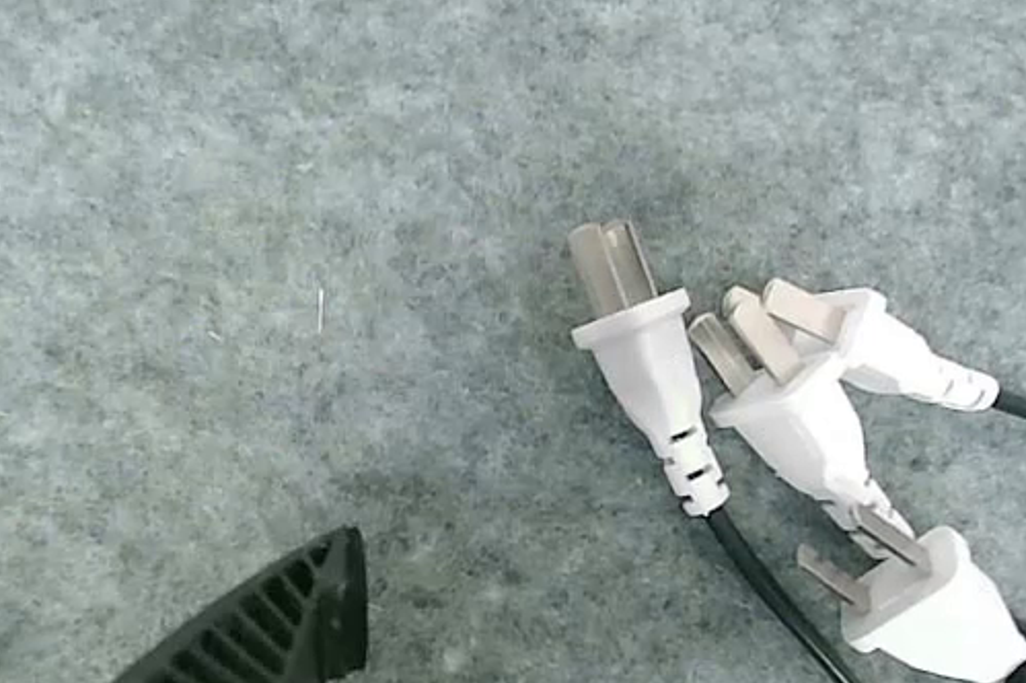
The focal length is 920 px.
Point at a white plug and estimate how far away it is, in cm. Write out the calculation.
Location: (887, 358)
Edge pixels: (852, 384), (897, 320)
Span in pixels = √((897 - 852)² + (384 - 320)²) = 78 px
Physical span ≈ 1.3 cm
Distance from the camera = focal length × physical span / span in pixels = 920 × 1.3 / 78 = 15.3 cm
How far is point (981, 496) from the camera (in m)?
0.181
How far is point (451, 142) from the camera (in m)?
0.180
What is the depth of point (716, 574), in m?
0.168
